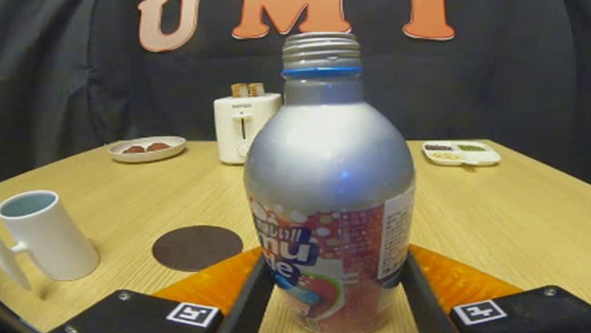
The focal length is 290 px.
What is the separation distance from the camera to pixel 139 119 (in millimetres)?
1008

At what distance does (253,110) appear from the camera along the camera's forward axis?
23.34 inches

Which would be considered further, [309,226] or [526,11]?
[526,11]

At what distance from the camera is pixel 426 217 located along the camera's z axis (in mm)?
327

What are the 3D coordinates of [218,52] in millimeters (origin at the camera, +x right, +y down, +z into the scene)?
(-260, -414, 862)

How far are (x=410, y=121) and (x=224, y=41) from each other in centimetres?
64.8

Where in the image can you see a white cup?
(44, 236)

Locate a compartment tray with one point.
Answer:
(461, 152)

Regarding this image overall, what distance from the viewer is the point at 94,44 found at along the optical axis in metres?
0.937

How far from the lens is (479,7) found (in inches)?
24.19

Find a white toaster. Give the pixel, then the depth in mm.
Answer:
(243, 124), 601 mm

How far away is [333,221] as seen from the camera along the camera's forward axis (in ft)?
0.327

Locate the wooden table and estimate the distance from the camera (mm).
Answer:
[557, 216], 256 mm

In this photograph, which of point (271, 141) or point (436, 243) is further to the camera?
point (436, 243)

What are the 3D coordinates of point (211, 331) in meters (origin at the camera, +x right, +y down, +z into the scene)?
(-0.028, 0.060, 0.075)

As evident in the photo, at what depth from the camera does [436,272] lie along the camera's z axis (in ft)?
0.364

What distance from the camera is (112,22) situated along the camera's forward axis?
90.8cm

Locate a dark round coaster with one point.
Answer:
(197, 247)

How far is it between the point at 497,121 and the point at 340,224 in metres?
0.850

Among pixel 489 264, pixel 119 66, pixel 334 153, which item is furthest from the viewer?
pixel 119 66

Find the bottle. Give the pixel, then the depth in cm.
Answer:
[329,197], 9.6 cm

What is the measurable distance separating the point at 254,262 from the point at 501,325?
0.376 ft

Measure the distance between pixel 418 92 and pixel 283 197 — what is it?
0.777 metres
